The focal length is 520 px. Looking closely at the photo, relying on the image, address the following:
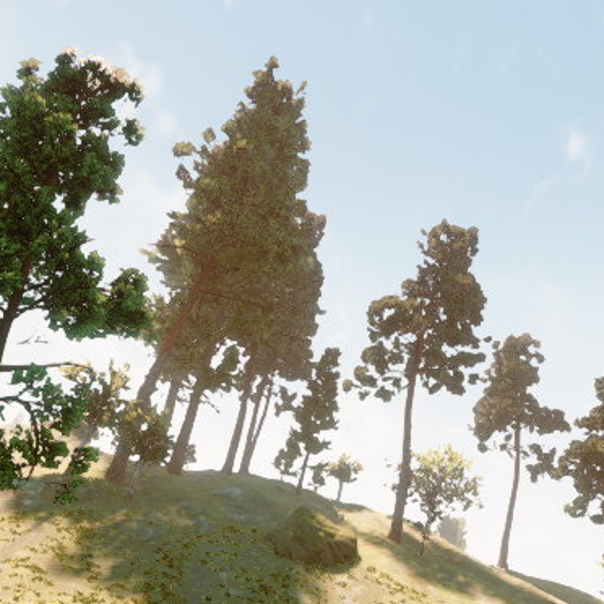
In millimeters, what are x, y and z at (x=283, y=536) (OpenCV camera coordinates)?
(-1386, 15940, 34505)

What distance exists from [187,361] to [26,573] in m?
35.3

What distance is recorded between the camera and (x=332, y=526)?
35.8 meters

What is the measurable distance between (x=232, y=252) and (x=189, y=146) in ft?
39.3

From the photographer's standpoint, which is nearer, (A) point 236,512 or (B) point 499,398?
(A) point 236,512

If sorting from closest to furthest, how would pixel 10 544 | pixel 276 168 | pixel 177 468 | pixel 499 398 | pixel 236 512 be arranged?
pixel 10 544 → pixel 236 512 → pixel 177 468 → pixel 276 168 → pixel 499 398

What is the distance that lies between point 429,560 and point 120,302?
123ft

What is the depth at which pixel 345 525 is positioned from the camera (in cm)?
4500

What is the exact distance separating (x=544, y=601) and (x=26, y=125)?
45.2 metres

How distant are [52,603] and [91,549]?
20.9ft

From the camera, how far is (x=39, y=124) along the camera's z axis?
16.1m

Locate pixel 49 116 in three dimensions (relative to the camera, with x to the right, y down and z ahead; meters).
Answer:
(-8.60, -6.26, 17.21)

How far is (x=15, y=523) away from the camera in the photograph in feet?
102

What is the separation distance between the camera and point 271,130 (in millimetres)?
54710

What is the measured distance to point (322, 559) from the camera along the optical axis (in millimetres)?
33922

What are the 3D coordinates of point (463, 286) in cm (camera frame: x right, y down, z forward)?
(1655, -147, 5596)

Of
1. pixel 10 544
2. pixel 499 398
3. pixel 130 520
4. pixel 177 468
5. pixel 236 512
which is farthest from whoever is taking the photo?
pixel 499 398

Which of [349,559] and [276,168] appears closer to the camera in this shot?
[349,559]

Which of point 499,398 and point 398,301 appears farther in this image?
point 499,398

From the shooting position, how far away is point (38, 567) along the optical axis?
26.4m

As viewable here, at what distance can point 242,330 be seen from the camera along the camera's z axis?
190ft

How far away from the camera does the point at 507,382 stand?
72230mm

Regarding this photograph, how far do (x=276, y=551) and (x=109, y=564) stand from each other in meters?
10.8
